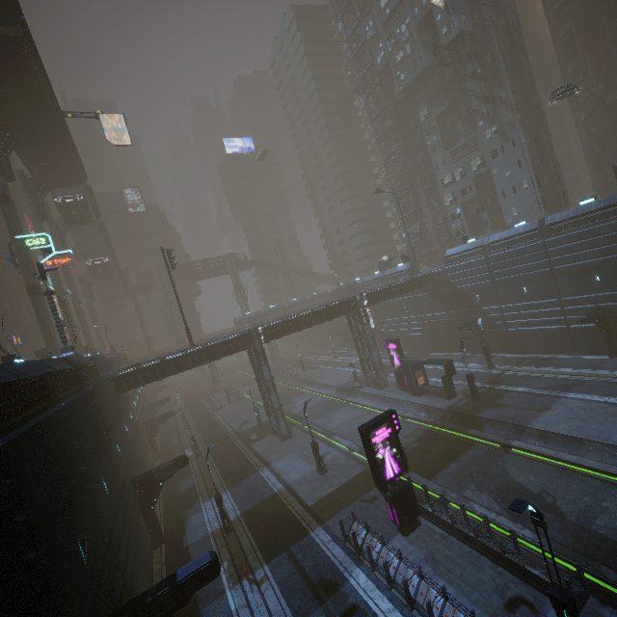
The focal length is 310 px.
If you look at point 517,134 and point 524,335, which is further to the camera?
point 517,134

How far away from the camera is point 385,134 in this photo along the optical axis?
193ft

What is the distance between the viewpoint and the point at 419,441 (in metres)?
26.2

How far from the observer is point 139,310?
6231 centimetres

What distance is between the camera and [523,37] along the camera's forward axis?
4894 cm

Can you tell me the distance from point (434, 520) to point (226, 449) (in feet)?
79.7

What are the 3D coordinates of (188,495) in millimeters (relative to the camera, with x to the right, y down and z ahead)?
(-10383, 16138, 26688)

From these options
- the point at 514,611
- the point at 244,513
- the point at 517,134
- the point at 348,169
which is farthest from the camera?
the point at 348,169

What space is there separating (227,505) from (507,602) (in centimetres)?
1846

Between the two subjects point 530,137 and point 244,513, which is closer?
point 244,513

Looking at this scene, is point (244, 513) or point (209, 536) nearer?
point (209, 536)

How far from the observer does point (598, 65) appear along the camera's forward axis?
52938mm

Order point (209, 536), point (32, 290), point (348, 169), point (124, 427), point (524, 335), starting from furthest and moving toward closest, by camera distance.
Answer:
1. point (348, 169)
2. point (524, 335)
3. point (32, 290)
4. point (124, 427)
5. point (209, 536)

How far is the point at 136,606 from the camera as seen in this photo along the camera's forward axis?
1028 centimetres

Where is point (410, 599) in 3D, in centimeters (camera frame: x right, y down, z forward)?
(404, 1156, 1227)

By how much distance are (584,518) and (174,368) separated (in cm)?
2858

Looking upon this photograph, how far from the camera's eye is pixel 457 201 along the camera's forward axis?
51.9 metres

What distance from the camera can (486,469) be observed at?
20.5 meters

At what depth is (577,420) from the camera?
20.8m

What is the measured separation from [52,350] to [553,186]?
217ft

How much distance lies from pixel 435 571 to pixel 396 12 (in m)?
70.1

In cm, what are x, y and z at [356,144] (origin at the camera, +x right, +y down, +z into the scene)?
(1206, -4153, 7794)

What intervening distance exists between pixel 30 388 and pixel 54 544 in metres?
5.50
